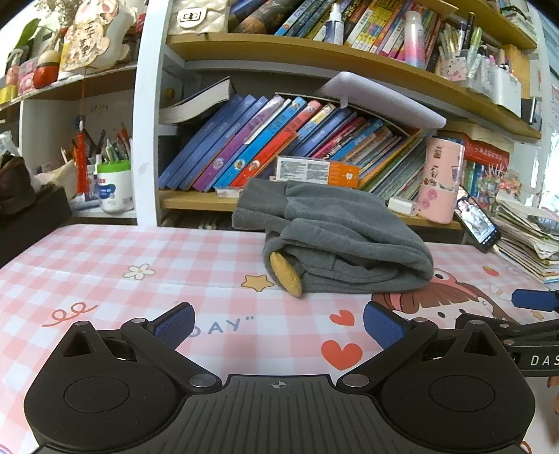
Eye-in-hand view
How far into the scene is the bookshelf at 266,52, counting from the camera (millimeters)? Answer in JSON.
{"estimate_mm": 384}
distance from the pink checked tablecloth at 122,251 to the bookshelf at 266,52 (millimeters)? Answer in JSON.
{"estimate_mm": 412}
Checking: how far is the pink checked tablecloth at 122,251 from my camera right now (millimeters)? Answer in JSON.
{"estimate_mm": 318}
Work out how far the grey garment at 335,241 is from the camera's viewpoint. (Unit: millimeters) Answer in JSON.
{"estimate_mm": 241}
